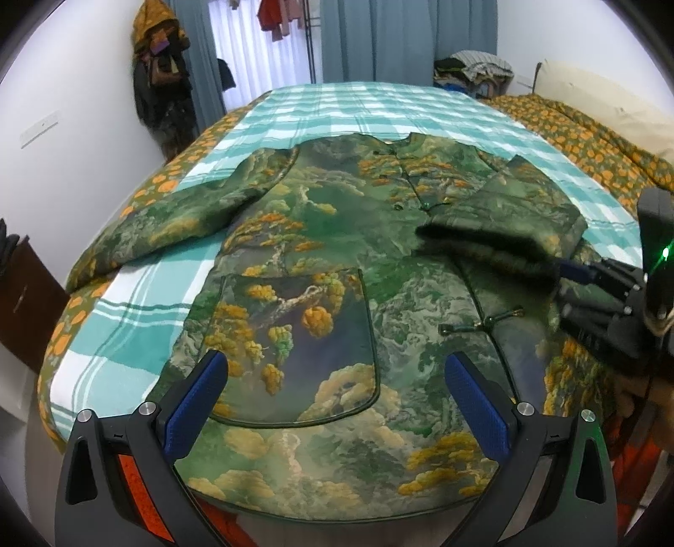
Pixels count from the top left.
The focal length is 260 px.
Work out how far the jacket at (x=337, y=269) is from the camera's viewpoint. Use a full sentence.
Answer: The distance from the camera to the jacket at (x=337, y=269) is 25.0 centimeters.
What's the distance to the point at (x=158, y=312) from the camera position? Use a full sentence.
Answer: The camera is separated from the point at (x=158, y=312) by 25.9 centimeters.
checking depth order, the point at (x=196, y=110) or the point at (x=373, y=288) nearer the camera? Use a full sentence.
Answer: Of the point at (x=196, y=110) and the point at (x=373, y=288), the shallower in depth is the point at (x=373, y=288).
